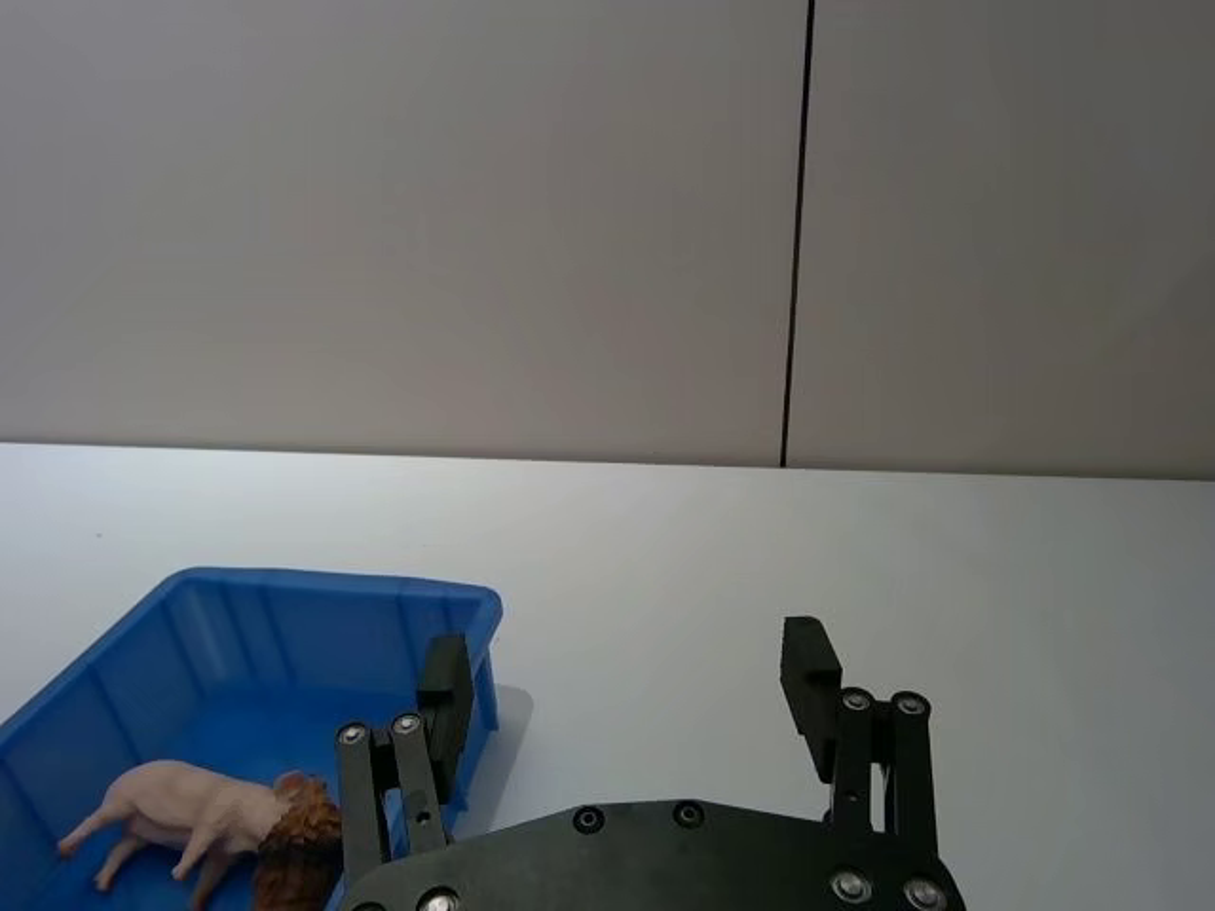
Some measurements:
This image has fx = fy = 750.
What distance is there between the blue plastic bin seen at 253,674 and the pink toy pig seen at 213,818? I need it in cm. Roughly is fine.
11
